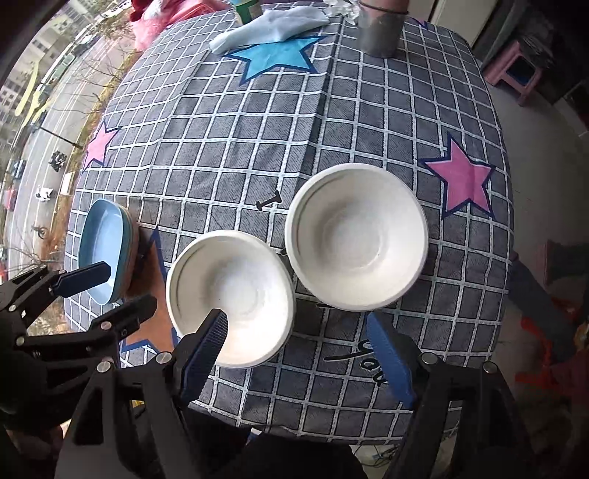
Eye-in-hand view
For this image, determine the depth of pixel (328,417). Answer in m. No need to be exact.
0.22 metres.
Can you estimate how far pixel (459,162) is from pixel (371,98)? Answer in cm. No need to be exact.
14 centimetres.
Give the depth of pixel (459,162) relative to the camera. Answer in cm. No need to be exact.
22 centimetres.
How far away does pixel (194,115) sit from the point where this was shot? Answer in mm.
266 millimetres.
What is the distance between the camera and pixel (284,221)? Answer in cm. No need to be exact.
24 centimetres.
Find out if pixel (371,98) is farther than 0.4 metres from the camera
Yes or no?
No.
